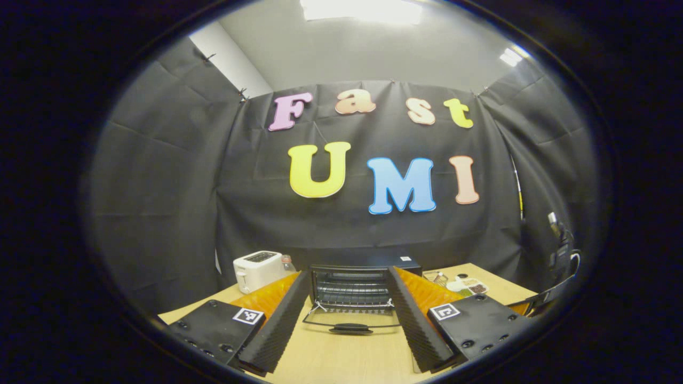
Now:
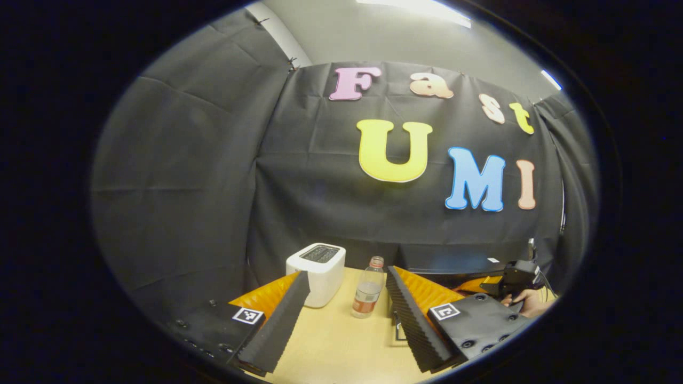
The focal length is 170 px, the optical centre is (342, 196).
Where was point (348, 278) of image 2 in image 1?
hidden
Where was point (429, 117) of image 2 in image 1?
[351, 133]
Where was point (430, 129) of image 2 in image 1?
[348, 146]
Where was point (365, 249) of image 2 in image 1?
[304, 255]
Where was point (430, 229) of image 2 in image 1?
[357, 234]
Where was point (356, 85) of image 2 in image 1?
[290, 114]
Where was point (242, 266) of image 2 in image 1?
[215, 275]
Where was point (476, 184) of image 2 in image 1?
[400, 189]
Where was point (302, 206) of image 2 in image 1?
[252, 223]
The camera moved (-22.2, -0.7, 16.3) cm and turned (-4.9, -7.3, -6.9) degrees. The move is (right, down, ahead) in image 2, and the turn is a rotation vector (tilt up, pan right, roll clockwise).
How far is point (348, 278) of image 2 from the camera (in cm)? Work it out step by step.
Match in image 1: hidden, so can't triangulate
Estimated depth ≈ 61.6 cm
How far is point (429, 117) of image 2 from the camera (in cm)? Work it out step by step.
Match in image 1: (351, 133)
Lens distortion: too large to triangulate
Estimated depth ≈ 69.1 cm
